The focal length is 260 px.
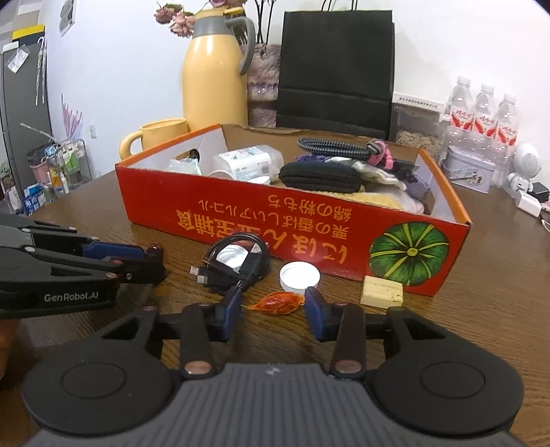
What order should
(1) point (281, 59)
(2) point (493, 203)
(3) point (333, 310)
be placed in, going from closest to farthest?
(3) point (333, 310)
(2) point (493, 203)
(1) point (281, 59)

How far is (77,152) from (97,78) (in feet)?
1.761

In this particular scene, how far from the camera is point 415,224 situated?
0.150m

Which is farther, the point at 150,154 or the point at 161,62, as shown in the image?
the point at 161,62

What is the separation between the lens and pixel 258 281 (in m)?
0.194

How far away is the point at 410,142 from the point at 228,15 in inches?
17.58

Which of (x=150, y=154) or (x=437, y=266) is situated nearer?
(x=437, y=266)

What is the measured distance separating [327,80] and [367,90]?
0.090 metres

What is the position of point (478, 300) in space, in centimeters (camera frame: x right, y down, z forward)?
(18.0, 6.2, 16.8)

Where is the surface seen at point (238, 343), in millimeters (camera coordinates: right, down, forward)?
(-23, 72, 151)

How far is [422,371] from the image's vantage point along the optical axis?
1.89 inches

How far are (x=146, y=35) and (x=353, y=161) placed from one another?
108.1cm

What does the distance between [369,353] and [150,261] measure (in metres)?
0.163

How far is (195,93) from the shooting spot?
43.4cm

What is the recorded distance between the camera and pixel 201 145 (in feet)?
1.185

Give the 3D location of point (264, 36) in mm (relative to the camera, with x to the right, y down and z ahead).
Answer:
(-23, -440, 463)

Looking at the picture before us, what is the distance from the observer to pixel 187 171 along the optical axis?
0.254 meters

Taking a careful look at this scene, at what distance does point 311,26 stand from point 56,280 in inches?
23.47

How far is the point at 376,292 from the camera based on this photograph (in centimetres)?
17.1

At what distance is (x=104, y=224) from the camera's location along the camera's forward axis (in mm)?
265

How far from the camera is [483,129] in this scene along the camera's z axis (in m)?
0.381

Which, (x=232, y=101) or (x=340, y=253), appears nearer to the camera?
(x=340, y=253)

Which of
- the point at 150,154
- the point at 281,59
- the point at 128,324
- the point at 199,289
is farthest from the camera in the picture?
the point at 281,59
